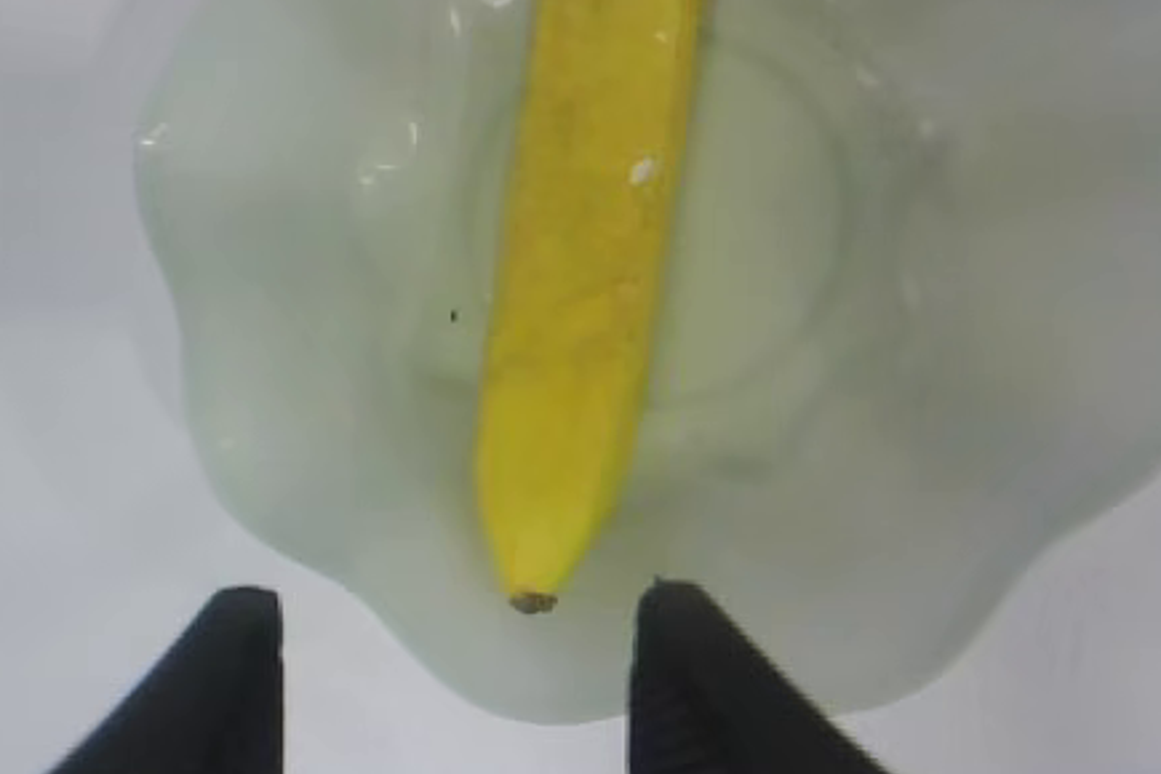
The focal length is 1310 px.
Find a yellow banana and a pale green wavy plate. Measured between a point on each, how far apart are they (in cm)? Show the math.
Yellow banana: at (593, 196), depth ≈ 28.5 cm
Pale green wavy plate: at (964, 270), depth ≈ 29.3 cm
Difference across the image ≈ 8.5 cm
Depth difference = 29.3 - 28.5 = 0.8 cm
Straight-line distance = √(difference across the image² + depth difference²) = √(8.5² + 0.8²) = 8.5 cm
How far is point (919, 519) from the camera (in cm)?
27.2
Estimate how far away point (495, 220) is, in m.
0.320
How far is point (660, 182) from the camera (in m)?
0.288
